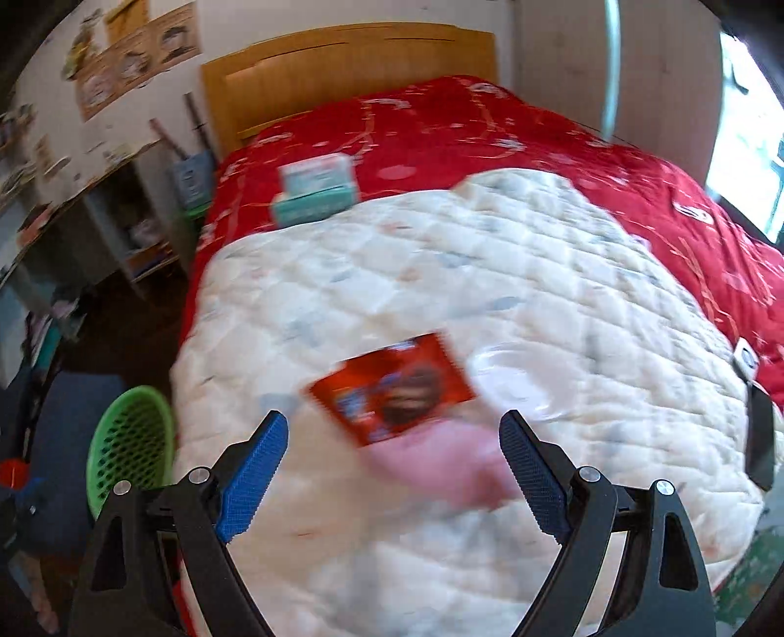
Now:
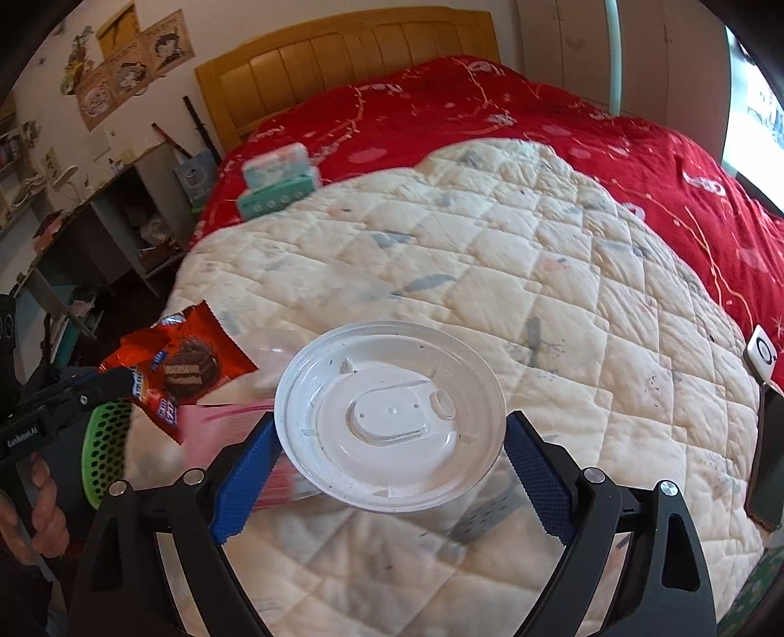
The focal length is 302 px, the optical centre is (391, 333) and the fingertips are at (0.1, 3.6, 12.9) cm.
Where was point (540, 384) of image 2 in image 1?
[604, 386]
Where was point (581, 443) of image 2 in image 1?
[638, 427]
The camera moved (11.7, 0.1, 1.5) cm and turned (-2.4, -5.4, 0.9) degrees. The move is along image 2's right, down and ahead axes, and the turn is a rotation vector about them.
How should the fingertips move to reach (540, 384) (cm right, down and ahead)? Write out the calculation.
In image 1: (604, 386)
Lens distortion: too large to triangulate
Estimated depth ≈ 20.3 cm
Right of the camera ≈ 11.1 cm
Down from the camera ≈ 3.8 cm
From the fingertips = (right, down, depth) − fingertips = (11.1, 3.8, 20.3) − (0.1, 3.6, 12.9) = (11.0, 0.2, 7.4) cm
Would the fingertips close on that exact spot? no
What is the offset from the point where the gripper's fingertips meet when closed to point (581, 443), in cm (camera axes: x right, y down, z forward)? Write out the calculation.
In image 1: (638, 427)
Lens distortion: too large to triangulate
Estimated depth ≈ 16.2 cm
Right of the camera ≈ 12.7 cm
Down from the camera ≈ 7.4 cm
From the fingertips = (right, down, depth) − fingertips = (12.7, 7.4, 16.2) − (0.1, 3.6, 12.9) = (12.6, 3.8, 3.3) cm
Would the fingertips close on that exact spot? no
